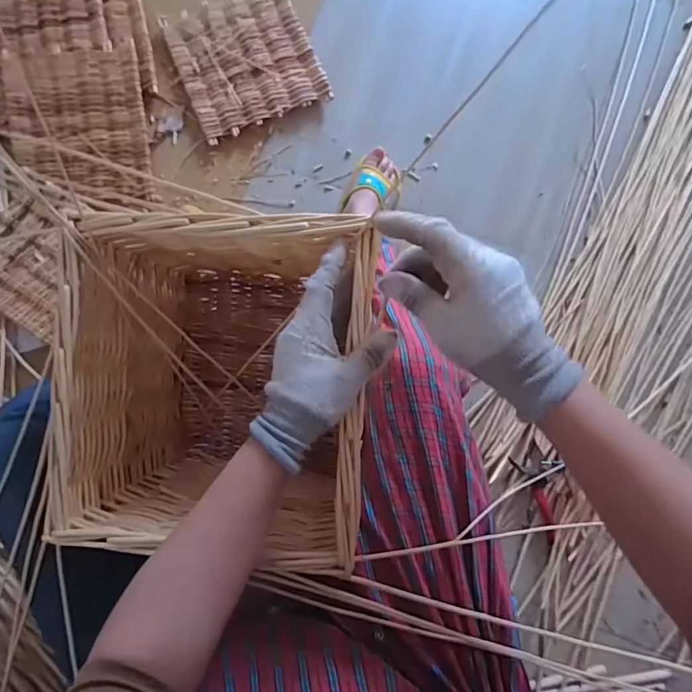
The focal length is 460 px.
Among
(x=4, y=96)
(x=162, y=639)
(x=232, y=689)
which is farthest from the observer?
(x=4, y=96)

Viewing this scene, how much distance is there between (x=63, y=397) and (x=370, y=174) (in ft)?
2.201

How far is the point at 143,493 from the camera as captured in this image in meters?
0.513

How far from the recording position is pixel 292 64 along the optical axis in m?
0.900

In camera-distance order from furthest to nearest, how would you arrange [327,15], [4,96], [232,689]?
[327,15]
[4,96]
[232,689]

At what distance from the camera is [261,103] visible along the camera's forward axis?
2.899ft

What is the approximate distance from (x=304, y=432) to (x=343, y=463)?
5.9 cm

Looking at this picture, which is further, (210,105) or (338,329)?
(210,105)

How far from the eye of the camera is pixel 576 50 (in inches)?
38.37

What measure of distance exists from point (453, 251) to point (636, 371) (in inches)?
28.25

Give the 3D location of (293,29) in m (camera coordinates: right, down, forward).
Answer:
(-0.113, -0.624, 0.917)

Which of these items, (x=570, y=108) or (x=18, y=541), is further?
(x=570, y=108)

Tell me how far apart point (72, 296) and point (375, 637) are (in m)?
0.423

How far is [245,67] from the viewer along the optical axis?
893 millimetres

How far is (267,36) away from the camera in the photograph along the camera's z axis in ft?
2.973

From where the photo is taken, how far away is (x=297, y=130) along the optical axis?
35.26 inches

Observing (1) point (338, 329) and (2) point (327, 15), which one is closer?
(1) point (338, 329)

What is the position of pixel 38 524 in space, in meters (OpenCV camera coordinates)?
(-0.306, 0.177, 0.412)

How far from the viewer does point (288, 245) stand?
0.443 meters

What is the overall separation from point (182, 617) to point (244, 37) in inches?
39.42

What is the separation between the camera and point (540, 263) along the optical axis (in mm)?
921

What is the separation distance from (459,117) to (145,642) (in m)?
0.973

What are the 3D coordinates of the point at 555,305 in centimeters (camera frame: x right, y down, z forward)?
(37.6, -7.2, 90.2)
